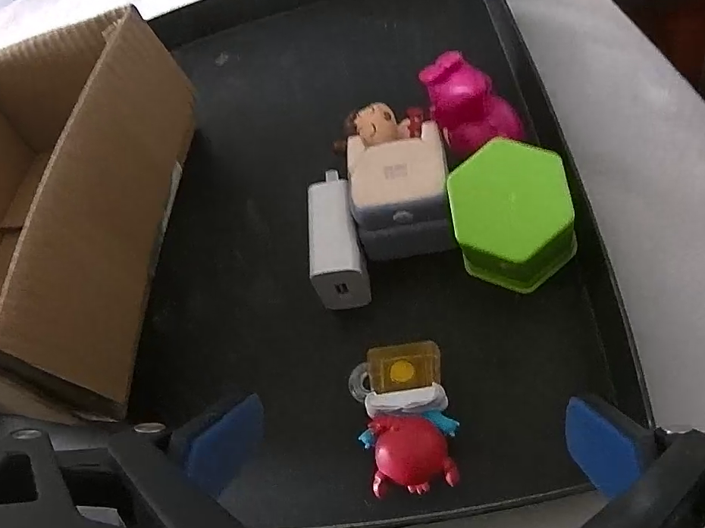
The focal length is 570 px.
Planning a pinch grasp on the green hexagonal box at (x=510, y=210): how wide is it?
(A) 0.026m (B) 0.041m
-> B
Which one is farther, camera-wise: the black tray at (x=264, y=51) or the small doll at (x=372, y=126)?
(A) the black tray (B) the small doll
-> A
Estimate the distance from the camera to the beige-grey case at (x=395, y=195).
(A) 0.296m (B) 0.138m (C) 0.094m (D) 0.202m
-> D
What is the distance between the small doll at (x=372, y=126) and the yellow block at (x=403, y=369), measured point to point?
(A) 0.106m (B) 0.482m (C) 0.226m (D) 0.050m
-> A
Ranking the red crab toy at (x=412, y=445) and the white charger at (x=336, y=256) by distance from the camera, which comes out farther?
(A) the white charger (B) the red crab toy
-> A
real length of the white charger at (x=336, y=256)?
(A) 0.024m (B) 0.050m (C) 0.006m (D) 0.012m
-> B
open gripper how much for the white charger at (x=336, y=256)? In metres, please.
-> 0.018m
